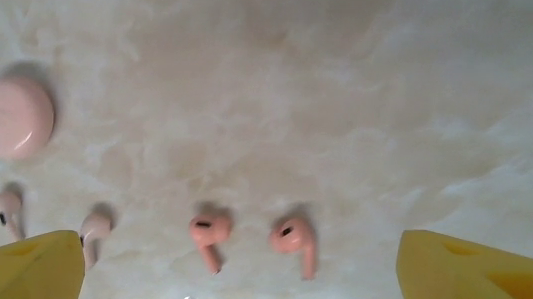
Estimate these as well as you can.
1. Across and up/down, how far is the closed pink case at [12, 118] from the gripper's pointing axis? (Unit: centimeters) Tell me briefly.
The gripper should go 12.9 cm left and 3.4 cm down.
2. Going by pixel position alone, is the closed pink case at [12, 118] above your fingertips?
Yes.
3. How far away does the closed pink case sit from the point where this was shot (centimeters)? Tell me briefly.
22.3 cm from the camera.
